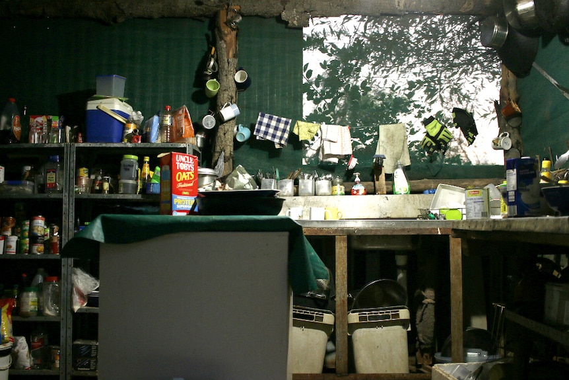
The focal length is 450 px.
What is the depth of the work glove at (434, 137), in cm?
417.6
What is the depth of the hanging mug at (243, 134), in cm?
424.2
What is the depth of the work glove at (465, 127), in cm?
419.1
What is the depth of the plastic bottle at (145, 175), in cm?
383.6
